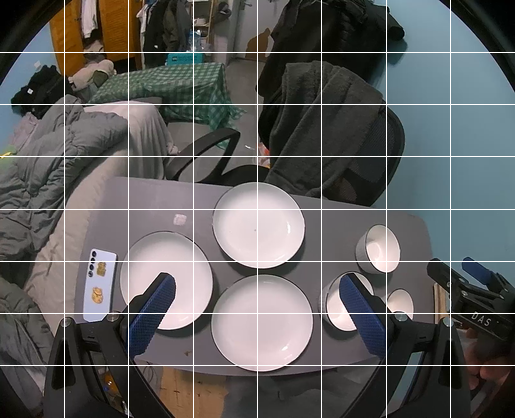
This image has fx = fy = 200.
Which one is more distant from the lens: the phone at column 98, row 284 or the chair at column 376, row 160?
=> the chair
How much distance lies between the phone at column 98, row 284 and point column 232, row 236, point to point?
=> about 11.0in
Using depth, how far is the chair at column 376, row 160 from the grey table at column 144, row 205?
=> about 21.7in
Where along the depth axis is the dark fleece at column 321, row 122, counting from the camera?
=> about 17.9in
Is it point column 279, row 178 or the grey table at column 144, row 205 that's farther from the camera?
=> point column 279, row 178
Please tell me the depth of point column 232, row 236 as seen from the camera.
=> about 13.5in
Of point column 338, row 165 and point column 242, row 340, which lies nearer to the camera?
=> point column 242, row 340
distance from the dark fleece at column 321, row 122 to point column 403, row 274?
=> about 17.5in
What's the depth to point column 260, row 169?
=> about 26.8in
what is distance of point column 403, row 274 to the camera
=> about 14.7in
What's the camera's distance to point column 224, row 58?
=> about 65.1in
